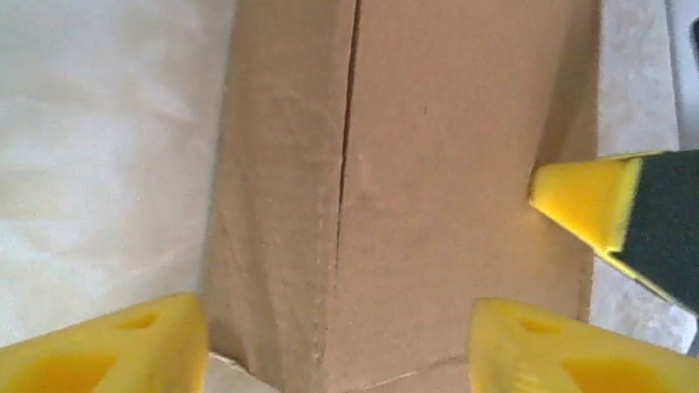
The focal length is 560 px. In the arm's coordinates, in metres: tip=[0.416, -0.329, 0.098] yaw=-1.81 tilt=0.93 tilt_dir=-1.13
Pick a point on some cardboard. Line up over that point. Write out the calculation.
Cardboard: at (416, 52)
Going straight down, the gripper lands at: (128, 262)
Error right in the picture: about 0.058 m
Error up in the picture: about 0.058 m
Picture right, in the arm's axes = (cos(yaw), sin(yaw)) = (cos(-1.81), sin(-1.81)) = (-0.237, -0.972)
Picture up, in the arm's axes = (-sin(yaw), cos(yaw)) = (0.972, -0.237)
Move = error right * picture right + error up * picture up = 0.058 * (-0.237, -0.972) + 0.058 * (0.972, -0.237) = (0.043, -0.070) m
New position = tip + move = (0.416, -0.329) + (0.043, -0.070) = (0.459, -0.399) m
Distance to move = sqrt(0.043^2 + (-0.070)^2) = 0.082 m
Lined up before moving (within 0.02 m)? 0.082 >= 0.02, so no
